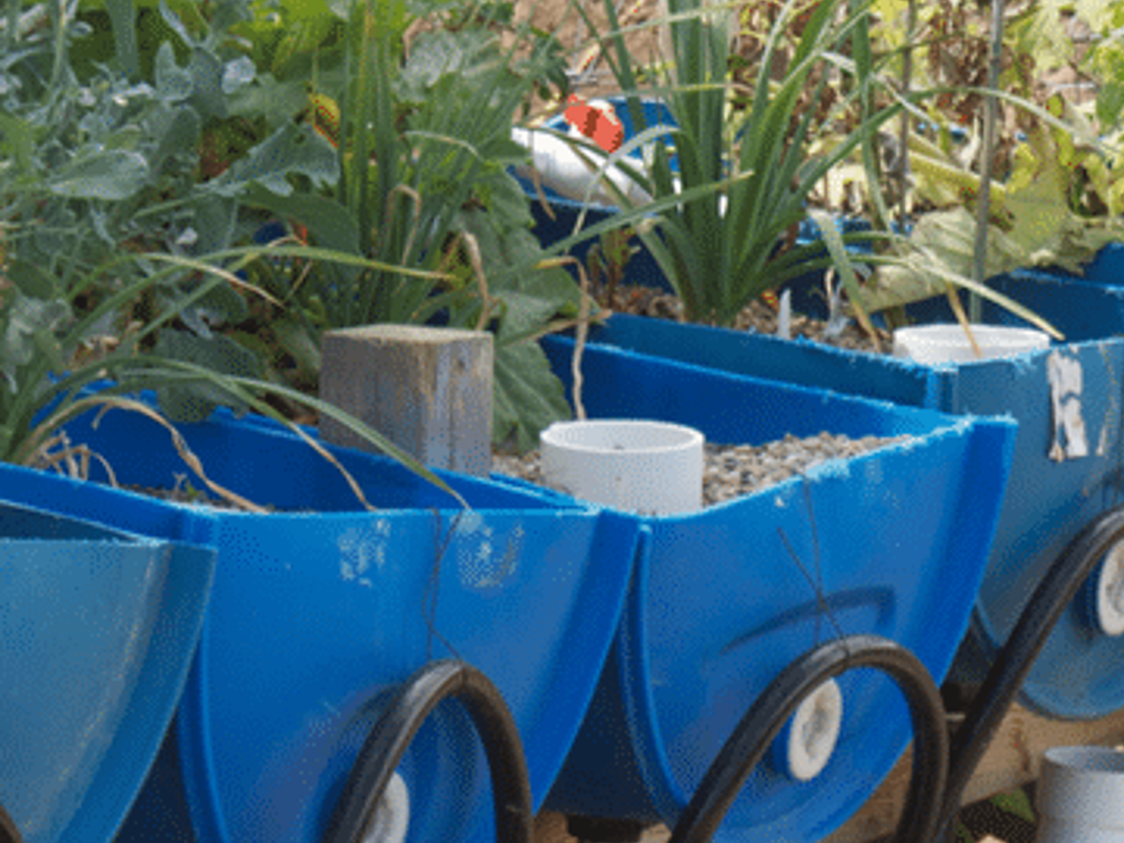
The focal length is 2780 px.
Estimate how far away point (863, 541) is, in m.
2.45
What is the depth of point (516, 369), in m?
2.75
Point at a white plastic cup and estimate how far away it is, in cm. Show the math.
Pixel: (626, 463)
Edge pixels: (541, 451), (700, 476)
Size in pixels = √((700 − 541)² + (476 − 451)²) = 161 px
True size ≈ 14.3 cm
Depth = focal length × true size ÷ size in pixels = 2780 × 14.3 ÷ 161 = 246.9 cm
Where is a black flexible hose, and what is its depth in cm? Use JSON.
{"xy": [1047, 622], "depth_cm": 268.6}
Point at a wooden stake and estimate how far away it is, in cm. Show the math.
Pixel: (413, 391)
Edge pixels: (323, 354), (491, 423)
Size in pixels = √((491 − 323)² + (423 − 354)²) = 182 px
True size ≈ 15.7 cm
Depth = focal length × true size ÷ size in pixels = 2780 × 15.7 ÷ 182 = 239.8 cm
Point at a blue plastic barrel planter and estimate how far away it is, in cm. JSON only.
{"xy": [1075, 454], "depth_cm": 273.6}
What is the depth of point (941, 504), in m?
2.53
